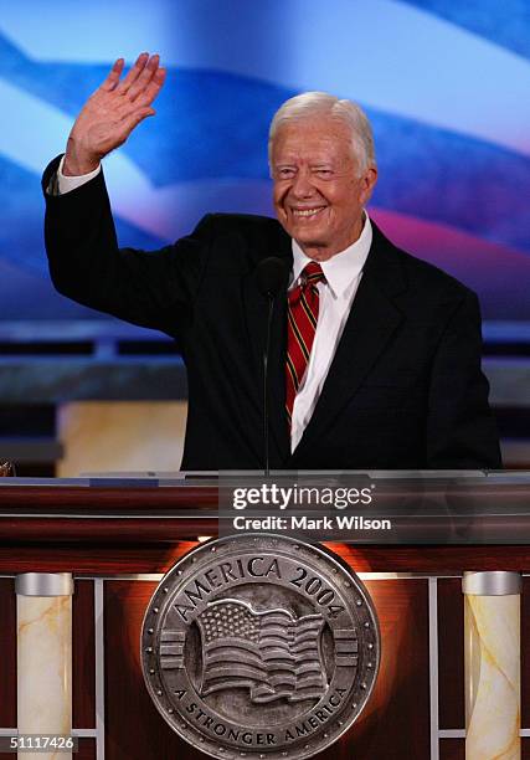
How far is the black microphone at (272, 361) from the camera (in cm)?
980.2
